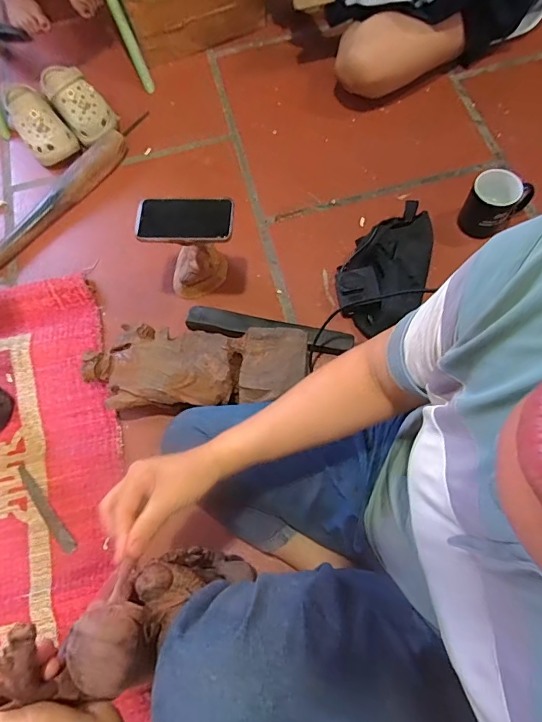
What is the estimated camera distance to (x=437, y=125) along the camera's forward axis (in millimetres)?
917

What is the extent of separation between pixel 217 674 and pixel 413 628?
0.192 metres

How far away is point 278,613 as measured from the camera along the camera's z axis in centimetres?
29.5

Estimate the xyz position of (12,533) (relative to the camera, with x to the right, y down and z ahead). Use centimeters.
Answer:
(-41.8, 27.9, 69.9)

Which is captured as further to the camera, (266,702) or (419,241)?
(419,241)

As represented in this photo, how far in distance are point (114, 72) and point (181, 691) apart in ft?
3.938

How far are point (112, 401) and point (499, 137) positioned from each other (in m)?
0.936

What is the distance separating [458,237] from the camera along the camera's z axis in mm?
828

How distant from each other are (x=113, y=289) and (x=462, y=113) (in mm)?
821

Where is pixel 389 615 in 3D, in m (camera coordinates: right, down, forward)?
(0.101, 0.216, 0.366)

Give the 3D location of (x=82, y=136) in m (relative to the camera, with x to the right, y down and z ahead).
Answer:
(-0.405, -0.482, 0.926)

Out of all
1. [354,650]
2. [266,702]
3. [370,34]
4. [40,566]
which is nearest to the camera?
[266,702]

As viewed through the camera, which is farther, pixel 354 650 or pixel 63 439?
pixel 63 439

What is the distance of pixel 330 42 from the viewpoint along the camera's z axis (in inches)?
39.93

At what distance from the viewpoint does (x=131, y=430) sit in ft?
2.436

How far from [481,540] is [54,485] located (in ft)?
2.213

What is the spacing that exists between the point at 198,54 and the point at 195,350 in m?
0.756

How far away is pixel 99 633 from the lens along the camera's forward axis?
0.932ft

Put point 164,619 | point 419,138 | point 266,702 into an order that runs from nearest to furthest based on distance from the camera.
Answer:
point 266,702 < point 164,619 < point 419,138

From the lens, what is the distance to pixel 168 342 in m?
0.713

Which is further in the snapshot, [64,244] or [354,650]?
[64,244]

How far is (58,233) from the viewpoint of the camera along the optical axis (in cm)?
88.3

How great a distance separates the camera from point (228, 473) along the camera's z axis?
1.398 feet
